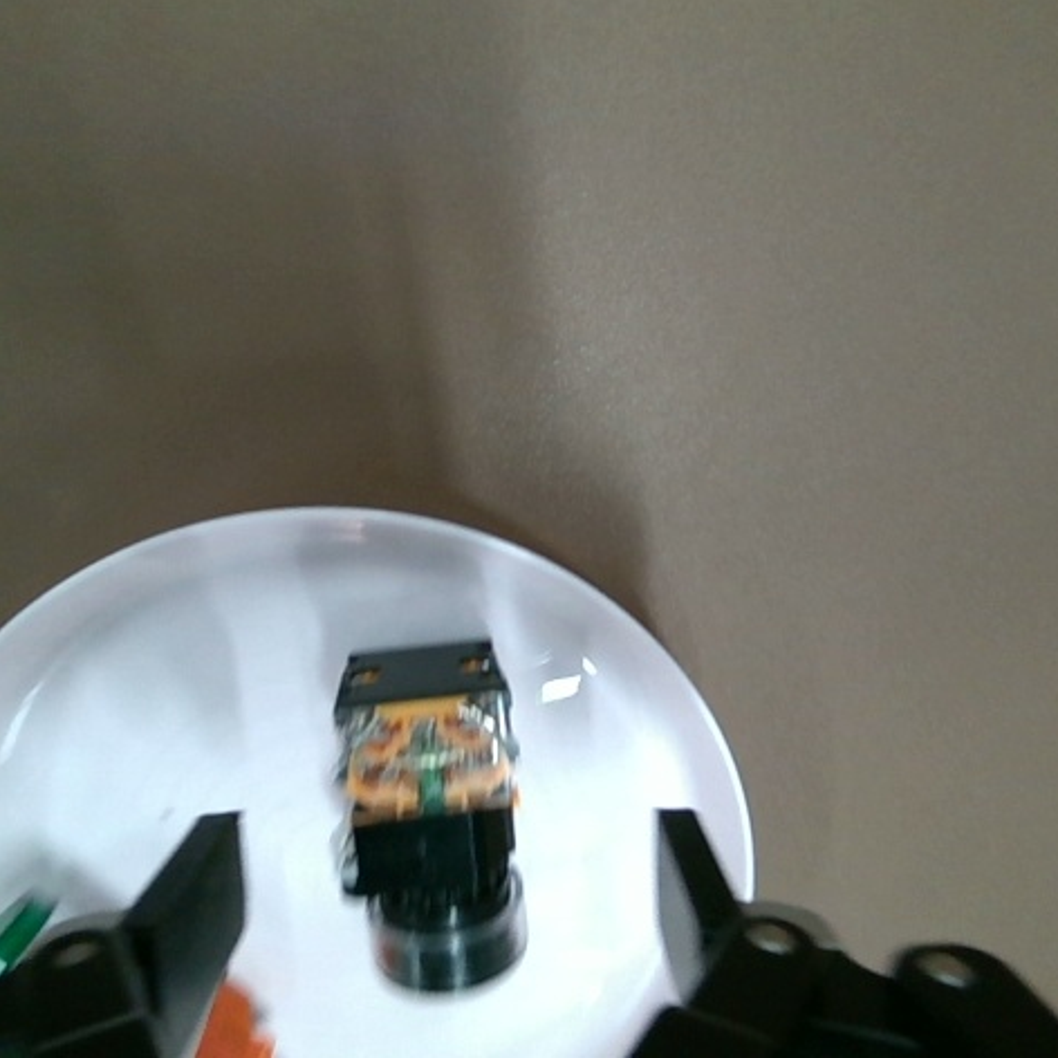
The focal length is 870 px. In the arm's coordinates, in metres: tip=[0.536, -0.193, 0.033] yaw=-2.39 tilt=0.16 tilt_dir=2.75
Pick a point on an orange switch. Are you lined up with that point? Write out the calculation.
Orange switch: at (429, 801)
Spot straight below the gripper: (447, 826)
Offset right in the picture ~ -0.004 m
Offset up in the picture ~ 0.005 m
Picture right, in the arm's axes = (cos(yaw), sin(yaw)) = (cos(-2.39), sin(-2.39)) = (-0.731, -0.683)
Picture up, in the arm's axes = (-sin(yaw), cos(yaw)) = (0.683, -0.731)
Move = offset right * picture right + offset up * picture up = -0.004 * (-0.731, -0.683) + 0.005 * (0.683, -0.731) = (0.006, -0.001) m
Target = tip + move = (0.536, -0.193) + (0.006, -0.001) = (0.542, -0.194) m
Length of the move = sqrt(0.006**2 + (-0.001)**2) = 0.006 m
Lined up (within 0.02 m)? 0.006 < 0.02, so yes
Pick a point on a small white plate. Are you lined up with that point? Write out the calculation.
Small white plate: at (77, 655)
Spot straight below the gripper: (447, 826)
Offset right in the picture ~ -0.075 m
Offset up in the picture ~ 0.028 m
Picture right, in the arm's axes = (cos(yaw), sin(yaw)) = (cos(-2.39), sin(-2.39)) = (-0.731, -0.683)
Picture up, in the arm's axes = (-sin(yaw), cos(yaw)) = (0.683, -0.731)
Move = offset right * picture right + offset up * picture up = -0.075 * (-0.731, -0.683) + 0.028 * (0.683, -0.731) = (0.074, 0.031) m
Target = tip + move = (0.536, -0.193) + (0.074, 0.031) = (0.610, -0.162) m
Length of the move = sqrt(0.074**2 + 0.031**2) = 0.080 m
Lined up (within 0.02 m)? 0.080 >= 0.02, so no
